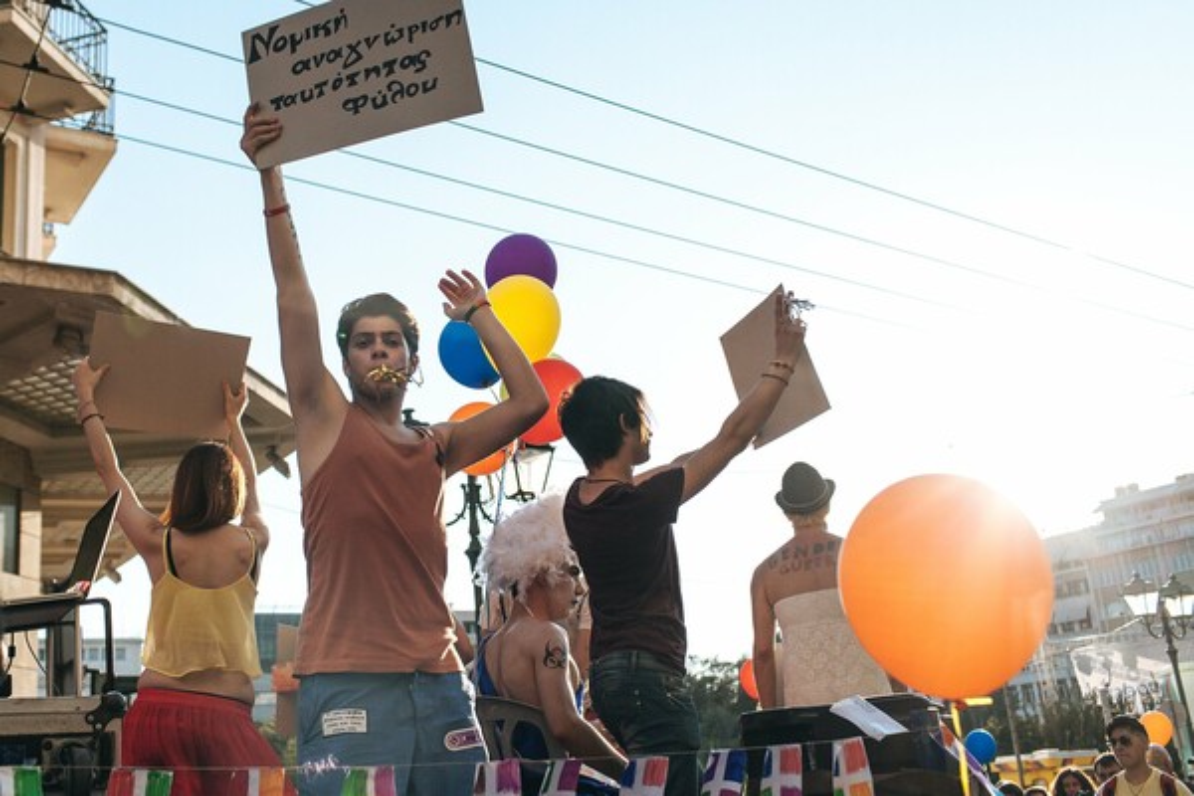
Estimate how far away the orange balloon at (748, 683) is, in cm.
1037.9
